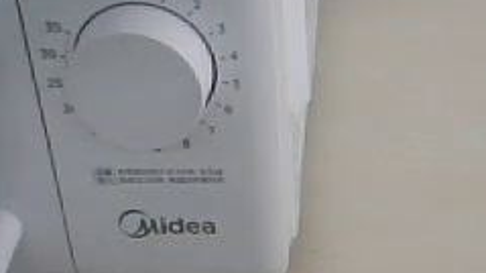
A grasp on the knob panel at 147,76 requires a jaw opening of about 4.5 cm.
The range from the camera to the knob panel at 147,76 is 31.7 cm.
